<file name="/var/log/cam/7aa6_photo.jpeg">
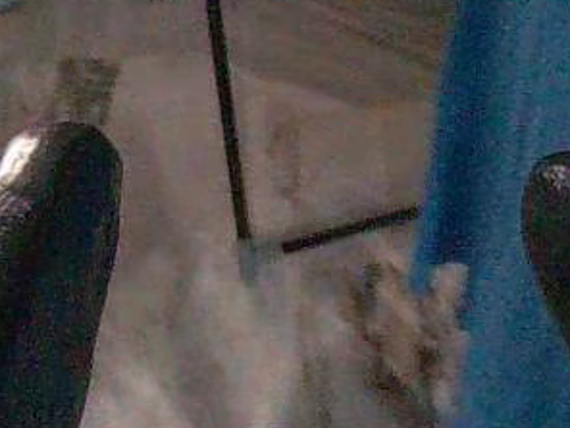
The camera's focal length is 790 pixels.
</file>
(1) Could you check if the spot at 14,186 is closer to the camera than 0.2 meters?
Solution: yes
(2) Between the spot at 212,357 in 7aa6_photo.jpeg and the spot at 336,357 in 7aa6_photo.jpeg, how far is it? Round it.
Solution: 0.14 meters
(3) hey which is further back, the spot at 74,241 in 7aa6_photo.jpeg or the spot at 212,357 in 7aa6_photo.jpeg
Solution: the spot at 212,357 in 7aa6_photo.jpeg
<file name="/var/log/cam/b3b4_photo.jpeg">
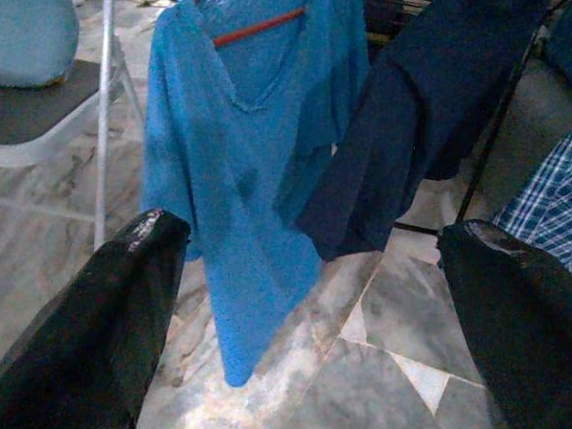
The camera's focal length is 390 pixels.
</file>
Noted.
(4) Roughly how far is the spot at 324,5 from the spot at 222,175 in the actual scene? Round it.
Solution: 0.26 meters
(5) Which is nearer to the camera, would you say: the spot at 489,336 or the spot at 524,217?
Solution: the spot at 489,336
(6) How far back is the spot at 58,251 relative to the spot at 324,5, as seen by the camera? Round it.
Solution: 0.48 meters
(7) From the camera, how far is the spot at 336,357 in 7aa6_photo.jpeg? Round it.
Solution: 0.95 meters
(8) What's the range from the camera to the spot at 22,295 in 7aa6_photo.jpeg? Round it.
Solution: 0.07 meters
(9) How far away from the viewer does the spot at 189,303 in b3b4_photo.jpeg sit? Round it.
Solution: 0.90 meters
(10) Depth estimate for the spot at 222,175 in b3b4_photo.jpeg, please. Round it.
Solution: 0.40 meters
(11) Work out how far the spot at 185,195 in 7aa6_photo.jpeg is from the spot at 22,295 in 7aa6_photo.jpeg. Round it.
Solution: 1.04 meters
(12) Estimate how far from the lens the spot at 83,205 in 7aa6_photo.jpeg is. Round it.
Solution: 0.08 meters
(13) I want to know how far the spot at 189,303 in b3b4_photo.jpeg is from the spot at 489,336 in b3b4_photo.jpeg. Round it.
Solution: 0.88 meters
